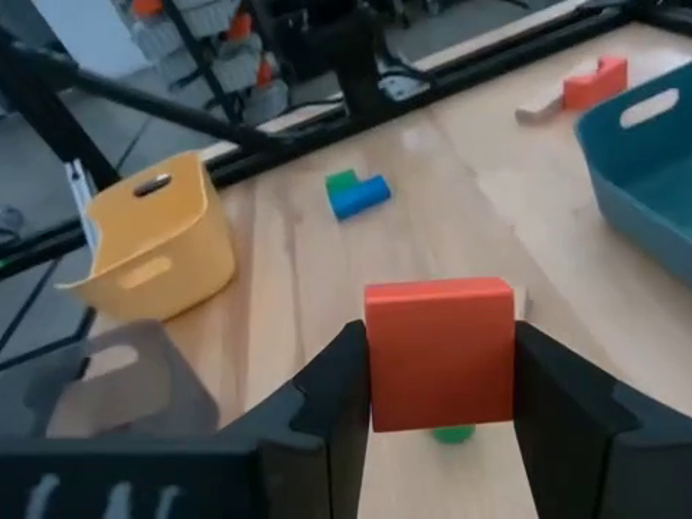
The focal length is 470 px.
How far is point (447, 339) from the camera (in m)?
0.091
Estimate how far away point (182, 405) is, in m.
0.289
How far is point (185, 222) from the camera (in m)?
0.564
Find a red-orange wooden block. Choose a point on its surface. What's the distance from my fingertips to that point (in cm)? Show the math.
Where the fingertips would meet: pixel (430, 340), depth ≈ 10.9 cm
Red-orange wooden block: pixel (590, 88), depth ≈ 45.9 cm
Forward = object depth - fingertip depth = 45.9 - 10.9 = 35.0 cm
Right of the fingertips ≈ 19.3 cm
Down from the fingertips ≈ -18.9 cm
Total distance = √(forward² + right² + down²) = √(35.0² + 19.3² + (-18.9)²) = 44.2 cm
